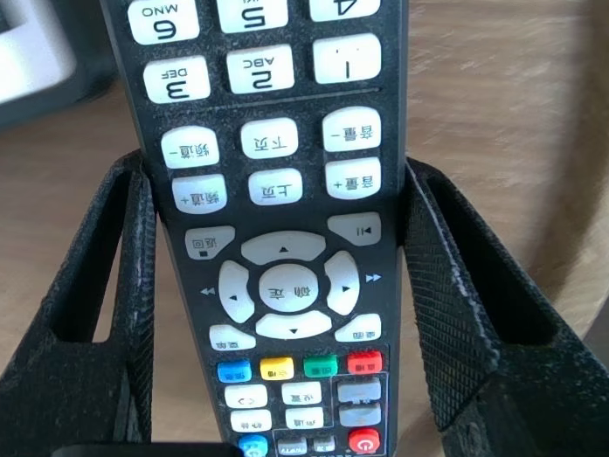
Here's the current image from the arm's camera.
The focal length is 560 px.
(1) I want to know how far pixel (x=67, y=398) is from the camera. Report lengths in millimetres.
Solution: About 79 millimetres.
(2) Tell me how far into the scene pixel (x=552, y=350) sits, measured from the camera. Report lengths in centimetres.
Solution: About 9.3 centimetres.
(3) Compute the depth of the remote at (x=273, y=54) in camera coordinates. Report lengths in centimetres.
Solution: About 11.2 centimetres.
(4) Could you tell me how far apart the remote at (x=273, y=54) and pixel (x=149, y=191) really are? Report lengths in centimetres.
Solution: About 4.0 centimetres.
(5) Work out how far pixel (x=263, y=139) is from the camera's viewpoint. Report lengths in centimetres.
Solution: About 12.0 centimetres.
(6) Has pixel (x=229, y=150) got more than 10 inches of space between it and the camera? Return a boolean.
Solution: False
